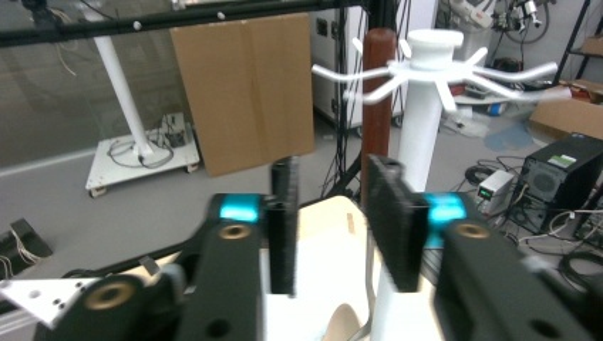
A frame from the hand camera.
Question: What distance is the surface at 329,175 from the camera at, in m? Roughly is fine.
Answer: 1.78

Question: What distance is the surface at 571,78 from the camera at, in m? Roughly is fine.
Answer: 2.45

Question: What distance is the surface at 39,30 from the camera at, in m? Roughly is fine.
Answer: 0.79

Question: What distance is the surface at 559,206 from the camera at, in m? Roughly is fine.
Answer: 1.32

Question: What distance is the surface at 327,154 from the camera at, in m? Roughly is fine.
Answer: 2.14

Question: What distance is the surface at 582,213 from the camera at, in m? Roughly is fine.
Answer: 1.27

